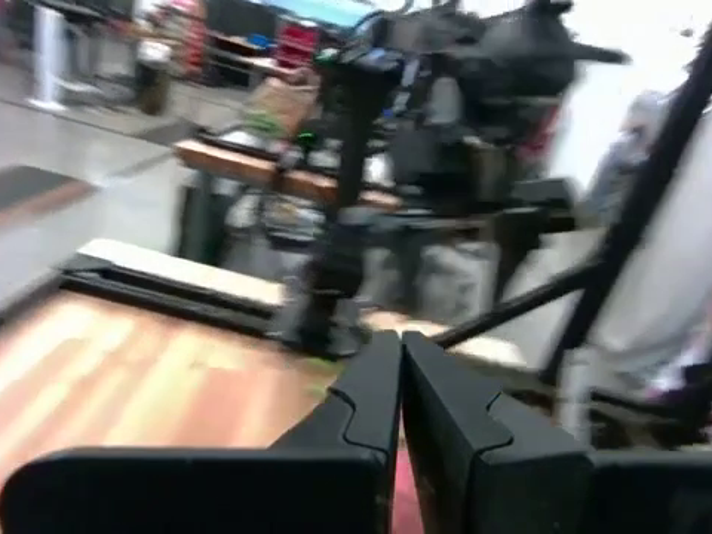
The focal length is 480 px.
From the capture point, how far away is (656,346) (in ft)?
9.431

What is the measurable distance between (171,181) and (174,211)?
24.95 inches

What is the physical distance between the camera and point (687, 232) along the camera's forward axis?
283.1 centimetres

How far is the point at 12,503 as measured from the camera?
0.035m

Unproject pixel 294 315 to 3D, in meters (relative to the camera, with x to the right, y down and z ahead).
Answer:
(-0.094, 0.074, 0.740)

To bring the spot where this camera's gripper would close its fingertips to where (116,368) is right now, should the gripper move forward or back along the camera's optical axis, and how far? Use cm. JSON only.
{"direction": "forward", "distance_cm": 46.4}

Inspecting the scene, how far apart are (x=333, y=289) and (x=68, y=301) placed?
36.4 centimetres

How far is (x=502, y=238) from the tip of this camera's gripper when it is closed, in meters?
0.307

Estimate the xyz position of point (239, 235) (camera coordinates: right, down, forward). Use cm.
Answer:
(-64.6, -17.7, 268.4)

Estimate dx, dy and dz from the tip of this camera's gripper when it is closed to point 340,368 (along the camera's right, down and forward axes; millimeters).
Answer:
(-34, 126, 582)

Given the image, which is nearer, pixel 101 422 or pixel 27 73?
pixel 101 422

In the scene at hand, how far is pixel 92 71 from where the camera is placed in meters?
5.096

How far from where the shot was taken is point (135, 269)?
0.762 meters

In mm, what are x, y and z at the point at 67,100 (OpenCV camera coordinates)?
(-2940, -1701, 4913)

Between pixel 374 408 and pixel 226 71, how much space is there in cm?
584.3

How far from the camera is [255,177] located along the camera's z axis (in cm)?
167.2

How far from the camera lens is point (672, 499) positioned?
34 millimetres

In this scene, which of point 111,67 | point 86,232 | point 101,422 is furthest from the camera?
point 111,67

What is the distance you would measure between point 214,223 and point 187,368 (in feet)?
4.905

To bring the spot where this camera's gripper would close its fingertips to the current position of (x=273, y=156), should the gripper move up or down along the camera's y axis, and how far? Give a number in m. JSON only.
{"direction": "up", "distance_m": 0.432}

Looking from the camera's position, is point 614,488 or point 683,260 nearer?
point 614,488

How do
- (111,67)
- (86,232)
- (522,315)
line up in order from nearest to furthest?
(522,315) < (86,232) < (111,67)

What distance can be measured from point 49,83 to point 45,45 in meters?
0.345

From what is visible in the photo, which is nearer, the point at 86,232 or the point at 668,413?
the point at 668,413

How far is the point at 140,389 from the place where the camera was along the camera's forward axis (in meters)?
0.550

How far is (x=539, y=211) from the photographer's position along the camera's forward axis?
14.78 inches

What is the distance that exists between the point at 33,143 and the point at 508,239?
14.477ft
